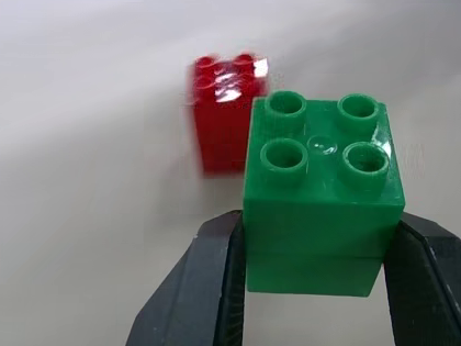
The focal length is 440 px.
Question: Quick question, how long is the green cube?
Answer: about 1.8 inches

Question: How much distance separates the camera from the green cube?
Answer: about 3.5 inches

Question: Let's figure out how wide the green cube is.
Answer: about 1.3 inches

